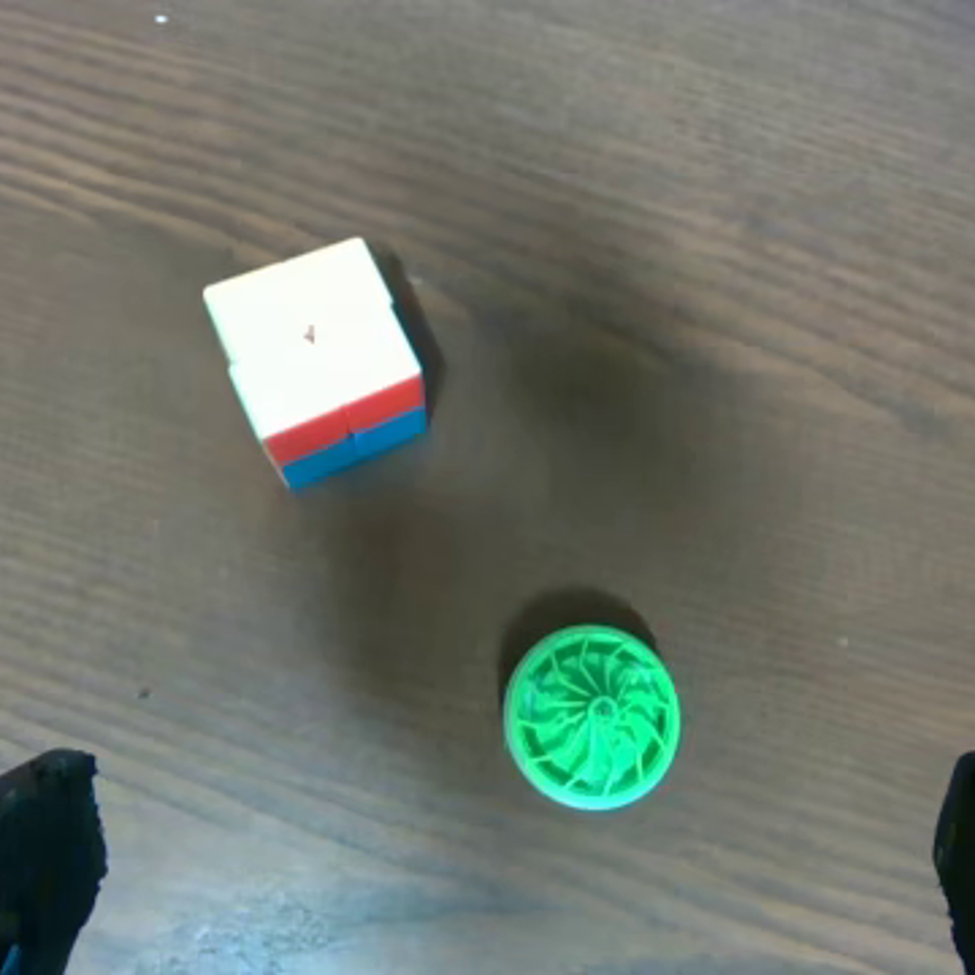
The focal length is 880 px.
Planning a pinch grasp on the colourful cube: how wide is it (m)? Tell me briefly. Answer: The real width of the colourful cube is roughly 0.048 m.
